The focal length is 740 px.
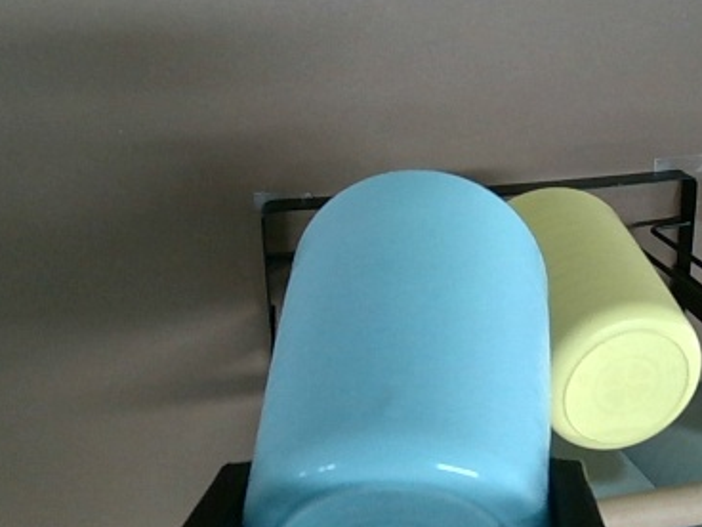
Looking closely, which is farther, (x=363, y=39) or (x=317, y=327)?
(x=363, y=39)

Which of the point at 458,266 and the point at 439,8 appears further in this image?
the point at 439,8

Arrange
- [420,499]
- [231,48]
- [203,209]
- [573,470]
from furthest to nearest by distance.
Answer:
[203,209] → [231,48] → [573,470] → [420,499]

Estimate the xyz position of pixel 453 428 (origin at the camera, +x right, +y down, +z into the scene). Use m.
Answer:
(0.018, 0.028, 0.127)

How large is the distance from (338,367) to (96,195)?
25.3 cm

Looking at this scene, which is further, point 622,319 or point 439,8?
point 439,8

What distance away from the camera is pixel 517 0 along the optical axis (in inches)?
13.54

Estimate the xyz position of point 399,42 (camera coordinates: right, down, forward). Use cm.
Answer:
(2.3, -10.5, 34.6)

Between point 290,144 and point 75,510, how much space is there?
22.9cm

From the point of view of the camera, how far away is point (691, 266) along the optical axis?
16.06 inches

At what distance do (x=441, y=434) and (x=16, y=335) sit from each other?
1.015 ft

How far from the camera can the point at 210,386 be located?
404 mm

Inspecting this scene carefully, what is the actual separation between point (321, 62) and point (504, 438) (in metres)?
0.252

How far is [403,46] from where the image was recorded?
34.7 centimetres

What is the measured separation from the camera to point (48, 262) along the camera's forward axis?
0.369m

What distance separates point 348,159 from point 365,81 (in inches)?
1.54

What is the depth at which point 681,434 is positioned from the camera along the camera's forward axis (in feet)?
1.001

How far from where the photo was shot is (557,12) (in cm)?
34.8

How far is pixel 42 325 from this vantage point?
1.248 feet

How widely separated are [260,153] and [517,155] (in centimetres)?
13.0

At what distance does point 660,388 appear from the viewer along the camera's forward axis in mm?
237

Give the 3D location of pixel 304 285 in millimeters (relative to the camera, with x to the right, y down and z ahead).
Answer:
(-10, 5, 170)

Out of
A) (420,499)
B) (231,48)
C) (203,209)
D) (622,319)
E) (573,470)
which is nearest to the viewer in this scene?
(420,499)
